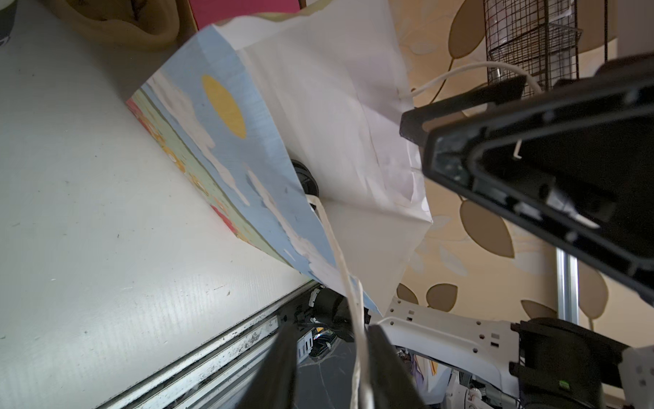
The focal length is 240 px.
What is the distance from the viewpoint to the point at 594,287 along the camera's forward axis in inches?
18.05

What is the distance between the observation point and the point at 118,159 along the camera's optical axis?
281 mm

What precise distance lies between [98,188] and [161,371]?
218mm

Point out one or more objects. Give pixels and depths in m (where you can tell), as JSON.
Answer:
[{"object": "white handle cord", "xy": [344, 270]}, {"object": "open paper bag", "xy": [227, 161], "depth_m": 0.174}]

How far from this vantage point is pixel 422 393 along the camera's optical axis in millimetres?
875

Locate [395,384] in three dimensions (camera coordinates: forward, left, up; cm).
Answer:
(6.4, -1.8, -4.5)

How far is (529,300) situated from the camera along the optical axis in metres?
0.529

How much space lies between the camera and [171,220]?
32.0 centimetres

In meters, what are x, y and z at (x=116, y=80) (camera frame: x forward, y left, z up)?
(0.281, 0.239, 0.132)

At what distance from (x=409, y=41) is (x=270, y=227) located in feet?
2.053

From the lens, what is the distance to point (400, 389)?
0.205 feet

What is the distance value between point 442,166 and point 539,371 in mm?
305

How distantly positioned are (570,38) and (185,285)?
2.346 ft

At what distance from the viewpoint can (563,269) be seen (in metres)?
0.460

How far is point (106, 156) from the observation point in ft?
0.897

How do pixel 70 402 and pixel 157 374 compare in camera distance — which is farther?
pixel 157 374

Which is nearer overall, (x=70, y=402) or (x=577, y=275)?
(x=70, y=402)

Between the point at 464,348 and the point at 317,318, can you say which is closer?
the point at 464,348
